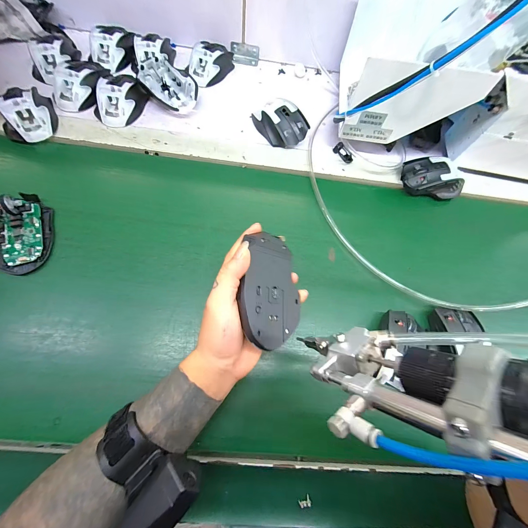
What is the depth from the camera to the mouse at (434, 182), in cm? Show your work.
Edges: (400, 178), (463, 179)
Actual span across the line of sight: about 11.0 cm
Span in pixels = sqrt((463 - 400)^2 + (179 - 178)^2) = 63 px
Focal length: about 250 px
Depth = focal length * actual span / span in pixels = 250 * 11.0 / 63 = 43.7 cm
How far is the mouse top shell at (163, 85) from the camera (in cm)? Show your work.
Edges: (137, 66), (195, 105)
Actual span across the line of sight: about 12.4 cm
Span in pixels = sqrt((195 - 137)^2 + (105 - 66)^2) = 70 px
Depth = focal length * actual span / span in pixels = 250 * 12.4 / 70 = 44.3 cm
